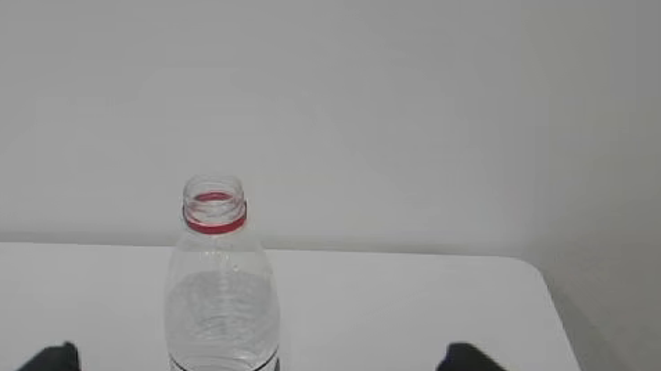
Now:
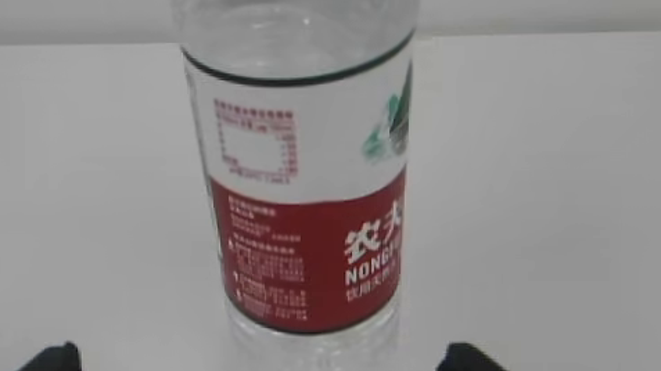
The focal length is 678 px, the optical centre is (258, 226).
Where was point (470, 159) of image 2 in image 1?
[333, 348]
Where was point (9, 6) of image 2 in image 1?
[19, 212]
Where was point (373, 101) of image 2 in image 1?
out of view
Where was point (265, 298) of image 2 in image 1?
out of view
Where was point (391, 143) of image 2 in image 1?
out of view
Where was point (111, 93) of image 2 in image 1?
[97, 284]
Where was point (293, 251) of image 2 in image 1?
out of view
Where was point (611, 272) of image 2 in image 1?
out of view
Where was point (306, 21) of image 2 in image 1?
[228, 355]
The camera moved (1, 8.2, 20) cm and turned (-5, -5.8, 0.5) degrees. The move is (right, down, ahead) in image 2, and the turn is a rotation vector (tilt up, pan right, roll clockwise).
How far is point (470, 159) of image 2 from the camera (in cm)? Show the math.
Same point in image 1: (333, 348)
Lens distortion: small
Without the rotation = (333, 348) rotated by (5, 5.8, -0.5) degrees = (403, 288)
Shift in y = 288 - 159 = 129 px
Pixels from centre = 288 - 226 = 62 px
Depth = (focal length * move down - pixels from centre * move ahead) / shift = (678 * 8.2 - 62 * 20) / 129 = (5559.6 - 1240) / 129 = 4319.6 / 129 = 33.5 cm
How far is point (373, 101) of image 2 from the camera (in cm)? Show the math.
Same point in image 1: out of view, so can't triangulate
Estimated depth: about 16.8 cm
